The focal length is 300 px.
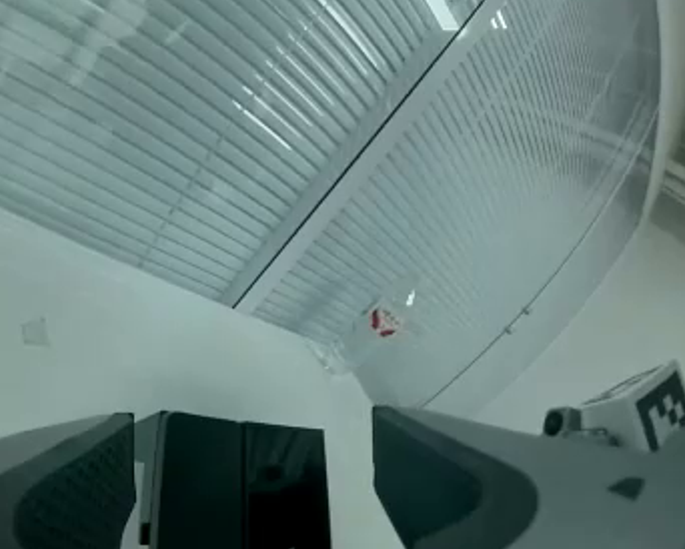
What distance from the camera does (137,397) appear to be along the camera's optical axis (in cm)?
20.9

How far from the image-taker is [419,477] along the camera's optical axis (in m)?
0.07

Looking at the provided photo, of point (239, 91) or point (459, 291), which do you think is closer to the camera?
point (239, 91)

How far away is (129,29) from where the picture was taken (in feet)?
0.69

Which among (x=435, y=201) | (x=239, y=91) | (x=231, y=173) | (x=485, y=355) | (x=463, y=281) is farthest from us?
(x=485, y=355)

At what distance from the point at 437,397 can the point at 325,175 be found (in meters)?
1.21

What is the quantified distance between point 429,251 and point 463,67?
0.37 m

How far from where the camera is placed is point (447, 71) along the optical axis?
0.40 m

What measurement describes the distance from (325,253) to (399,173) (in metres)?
0.19

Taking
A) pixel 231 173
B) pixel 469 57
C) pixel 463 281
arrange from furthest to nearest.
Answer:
pixel 463 281
pixel 469 57
pixel 231 173

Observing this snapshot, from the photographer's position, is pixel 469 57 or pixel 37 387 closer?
pixel 37 387

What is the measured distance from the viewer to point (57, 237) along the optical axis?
245mm

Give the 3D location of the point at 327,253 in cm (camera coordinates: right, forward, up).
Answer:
(-2.6, 54.5, 3.8)

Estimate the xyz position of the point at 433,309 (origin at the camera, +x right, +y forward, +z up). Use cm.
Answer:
(25.1, 85.3, -9.5)

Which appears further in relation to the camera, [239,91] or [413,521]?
[239,91]

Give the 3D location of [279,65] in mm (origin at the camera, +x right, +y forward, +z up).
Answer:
(-65, 326, 261)

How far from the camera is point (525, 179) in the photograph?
2.405ft

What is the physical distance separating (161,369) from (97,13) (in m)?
0.39

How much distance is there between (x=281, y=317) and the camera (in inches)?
22.83

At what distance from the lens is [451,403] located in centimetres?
149.6

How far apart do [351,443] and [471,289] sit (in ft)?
2.02

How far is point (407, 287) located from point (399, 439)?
1.478 feet

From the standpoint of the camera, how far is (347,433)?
445mm
